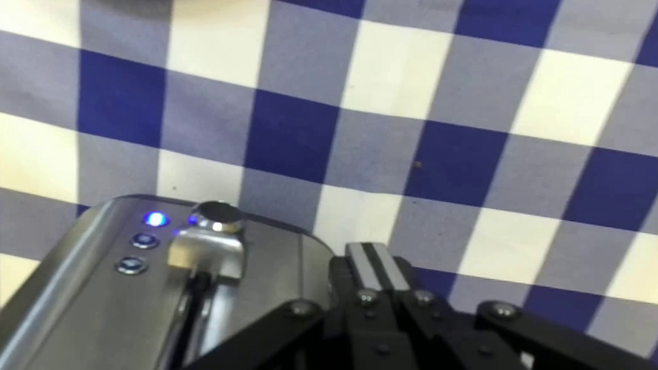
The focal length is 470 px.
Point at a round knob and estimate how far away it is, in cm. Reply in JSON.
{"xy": [219, 214], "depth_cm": 20.9}
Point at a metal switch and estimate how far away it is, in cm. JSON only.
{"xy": [209, 251], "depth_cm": 19.5}
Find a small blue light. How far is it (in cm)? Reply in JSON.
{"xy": [155, 219], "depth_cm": 22.2}
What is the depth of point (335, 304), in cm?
14.7
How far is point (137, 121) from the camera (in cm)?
24.1
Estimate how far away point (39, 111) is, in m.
0.241
